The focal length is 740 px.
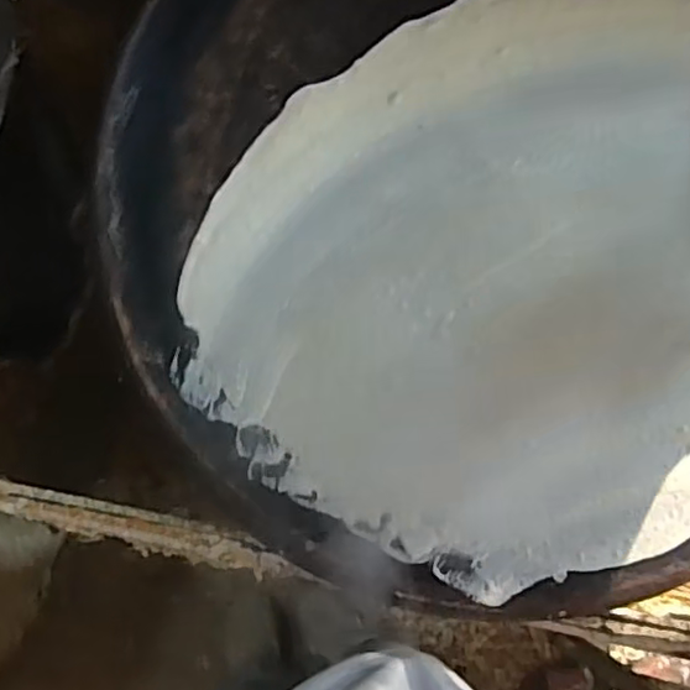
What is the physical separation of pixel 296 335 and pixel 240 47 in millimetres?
233

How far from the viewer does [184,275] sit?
55.7 centimetres

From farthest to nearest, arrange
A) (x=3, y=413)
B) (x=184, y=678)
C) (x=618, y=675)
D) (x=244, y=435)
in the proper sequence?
(x=184, y=678), (x=618, y=675), (x=3, y=413), (x=244, y=435)

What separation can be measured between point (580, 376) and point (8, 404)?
2.096 ft

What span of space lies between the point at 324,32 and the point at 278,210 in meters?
0.152

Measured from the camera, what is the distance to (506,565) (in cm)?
52.6

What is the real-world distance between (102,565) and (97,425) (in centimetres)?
23.7

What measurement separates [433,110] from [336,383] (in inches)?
8.78

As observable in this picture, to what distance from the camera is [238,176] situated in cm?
57.3

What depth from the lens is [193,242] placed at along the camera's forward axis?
0.562 m

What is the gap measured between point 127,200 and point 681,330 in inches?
16.69

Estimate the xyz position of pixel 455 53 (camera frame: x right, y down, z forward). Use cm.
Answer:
(8.5, -22.1, 59.7)

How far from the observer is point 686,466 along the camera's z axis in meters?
0.545

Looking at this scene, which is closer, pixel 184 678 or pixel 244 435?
pixel 244 435

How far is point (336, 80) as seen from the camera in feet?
1.932

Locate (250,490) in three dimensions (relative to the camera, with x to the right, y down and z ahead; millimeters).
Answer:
(-69, 108, 534)

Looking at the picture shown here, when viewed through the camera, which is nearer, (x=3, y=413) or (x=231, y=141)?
(x=231, y=141)

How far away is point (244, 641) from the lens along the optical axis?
1197 mm

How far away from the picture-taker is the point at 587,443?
54.2 centimetres

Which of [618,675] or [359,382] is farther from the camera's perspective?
[618,675]

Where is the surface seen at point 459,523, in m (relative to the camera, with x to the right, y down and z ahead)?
(0.083, 0.131, 0.528)

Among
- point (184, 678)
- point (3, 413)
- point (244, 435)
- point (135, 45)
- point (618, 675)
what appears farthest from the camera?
point (184, 678)

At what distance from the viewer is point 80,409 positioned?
1226mm
